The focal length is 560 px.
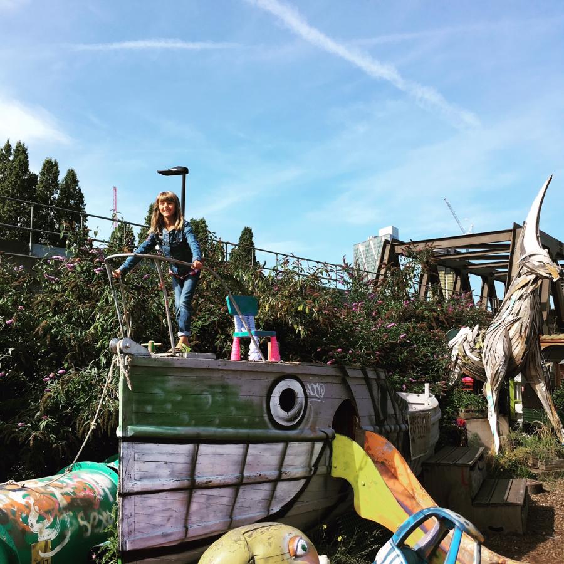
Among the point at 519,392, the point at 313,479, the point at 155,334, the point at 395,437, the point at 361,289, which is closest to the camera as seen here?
the point at 313,479

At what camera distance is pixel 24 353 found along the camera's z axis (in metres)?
6.37

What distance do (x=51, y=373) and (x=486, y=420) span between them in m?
6.87

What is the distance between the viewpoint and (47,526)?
4.11 meters

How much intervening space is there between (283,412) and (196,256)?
4.64 ft

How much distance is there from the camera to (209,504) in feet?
13.2

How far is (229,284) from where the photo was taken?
8031 mm

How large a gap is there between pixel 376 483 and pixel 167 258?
95.4 inches

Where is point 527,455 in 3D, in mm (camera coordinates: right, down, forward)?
(3723, 2623, 8516)

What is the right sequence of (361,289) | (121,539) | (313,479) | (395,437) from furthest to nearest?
(361,289), (395,437), (313,479), (121,539)

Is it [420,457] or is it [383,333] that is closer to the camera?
[420,457]

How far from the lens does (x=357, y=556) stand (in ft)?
15.7

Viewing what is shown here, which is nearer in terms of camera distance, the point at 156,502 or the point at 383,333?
the point at 156,502

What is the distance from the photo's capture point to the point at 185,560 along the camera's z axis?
4.02m

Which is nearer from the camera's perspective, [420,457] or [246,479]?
[246,479]

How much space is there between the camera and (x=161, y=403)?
3895 mm

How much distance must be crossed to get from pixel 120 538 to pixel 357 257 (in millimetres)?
11409

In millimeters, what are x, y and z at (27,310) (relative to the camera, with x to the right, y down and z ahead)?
(-3052, 342, 6758)

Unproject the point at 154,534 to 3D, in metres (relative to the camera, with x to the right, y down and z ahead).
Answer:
(-0.88, 1.74, 3.87)

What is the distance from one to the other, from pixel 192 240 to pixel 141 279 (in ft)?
10.1

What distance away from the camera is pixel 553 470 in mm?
8258

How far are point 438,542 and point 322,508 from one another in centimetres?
139

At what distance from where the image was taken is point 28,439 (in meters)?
5.68
